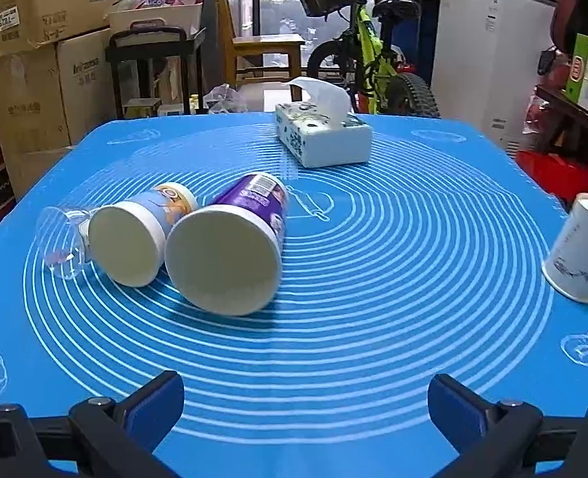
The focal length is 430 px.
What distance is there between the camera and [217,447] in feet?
0.681

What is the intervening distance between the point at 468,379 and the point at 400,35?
2240mm

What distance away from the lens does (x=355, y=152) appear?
51.6 centimetres

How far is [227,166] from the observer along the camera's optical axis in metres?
0.519

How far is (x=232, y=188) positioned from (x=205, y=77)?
1.911m

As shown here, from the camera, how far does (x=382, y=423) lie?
220 mm

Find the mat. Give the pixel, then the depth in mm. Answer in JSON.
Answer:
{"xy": [364, 303], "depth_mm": 308}

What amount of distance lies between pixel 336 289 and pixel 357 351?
2.60 inches

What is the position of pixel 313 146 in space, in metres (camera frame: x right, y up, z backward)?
(0.023, 0.109, -0.495)

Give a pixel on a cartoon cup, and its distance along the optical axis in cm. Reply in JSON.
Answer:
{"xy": [139, 235], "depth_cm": 29.6}

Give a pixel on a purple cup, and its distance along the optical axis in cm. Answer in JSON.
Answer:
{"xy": [230, 245], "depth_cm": 27.0}

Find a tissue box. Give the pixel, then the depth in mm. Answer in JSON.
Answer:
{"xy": [321, 131], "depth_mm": 490}

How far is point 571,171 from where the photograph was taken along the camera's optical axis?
0.951 meters

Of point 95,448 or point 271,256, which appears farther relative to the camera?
point 271,256

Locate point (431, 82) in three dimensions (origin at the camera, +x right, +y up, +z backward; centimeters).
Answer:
(66.9, 78.3, -192.7)

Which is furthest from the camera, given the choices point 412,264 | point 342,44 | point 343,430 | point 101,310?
point 342,44

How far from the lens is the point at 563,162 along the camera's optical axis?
1.017 meters

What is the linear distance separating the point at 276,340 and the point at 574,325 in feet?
0.774

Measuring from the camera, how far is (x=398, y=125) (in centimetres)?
67.4

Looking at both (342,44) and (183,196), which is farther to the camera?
(342,44)

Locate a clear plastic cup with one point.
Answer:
(60, 245)

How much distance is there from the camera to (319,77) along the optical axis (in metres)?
1.785
